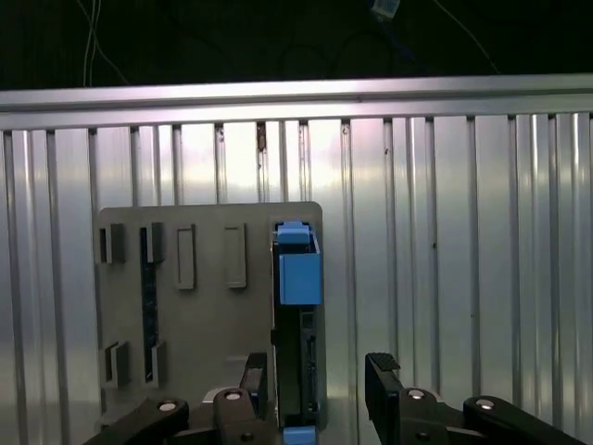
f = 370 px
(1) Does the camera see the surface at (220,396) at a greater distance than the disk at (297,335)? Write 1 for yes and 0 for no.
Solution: 0
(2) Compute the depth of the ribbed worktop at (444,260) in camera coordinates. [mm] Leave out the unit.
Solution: 353
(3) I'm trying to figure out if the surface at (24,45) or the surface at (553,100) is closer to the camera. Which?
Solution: surface at (553,100)
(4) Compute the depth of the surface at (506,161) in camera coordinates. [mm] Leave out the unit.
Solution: 352
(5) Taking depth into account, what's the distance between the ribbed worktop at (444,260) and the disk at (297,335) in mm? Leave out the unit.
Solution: 215
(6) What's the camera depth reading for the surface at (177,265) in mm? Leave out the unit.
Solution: 331
